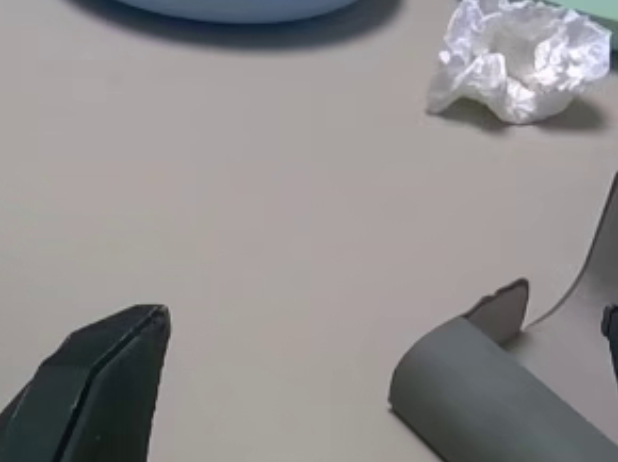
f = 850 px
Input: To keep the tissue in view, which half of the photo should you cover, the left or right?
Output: left
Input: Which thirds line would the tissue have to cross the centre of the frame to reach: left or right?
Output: left
